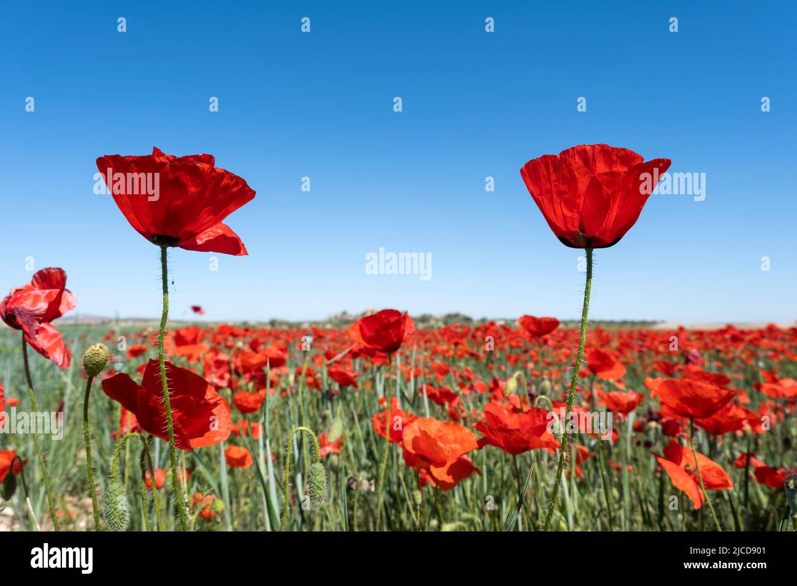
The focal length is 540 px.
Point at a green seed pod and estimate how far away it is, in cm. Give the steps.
Location: (116, 507)
Edge pixels: (114, 479), (118, 530)
Apparent size = √((118 − 114)² + (530 − 479)²) = 51 px
Physical size ≈ 2.5 cm
Depth = focal length × physical size / apparent size = 540 × 2.5 / 51 = 26.5 cm
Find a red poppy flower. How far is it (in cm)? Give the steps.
Location: (178, 199)
Edge pixels: (98, 167), (244, 247)
Apparent size = √((244 − 98)² + (247 − 167)²) = 166 px
Physical size ≈ 7.4 cm
Depth = focal length × physical size / apparent size = 540 × 7.4 / 166 = 24.1 cm
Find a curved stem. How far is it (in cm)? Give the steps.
Location: (571, 389)
Edge pixels: (545, 530), (590, 248)
Apparent size = √((590 − 545)² + (530 − 248)²) = 286 px
Physical size ≈ 11.4 cm
Depth = focal length × physical size / apparent size = 540 × 11.4 / 286 = 21.5 cm
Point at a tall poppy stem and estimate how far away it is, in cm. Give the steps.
Location: (165, 387)
Edge pixels: (160, 248), (184, 530)
Apparent size = √((184 − 160)² + (530 − 248)²) = 283 px
Physical size ≈ 11.1 cm
Depth = focal length × physical size / apparent size = 540 × 11.1 / 283 = 21.2 cm
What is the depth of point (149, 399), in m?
0.26
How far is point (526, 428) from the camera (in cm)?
36.6
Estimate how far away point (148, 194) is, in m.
0.24
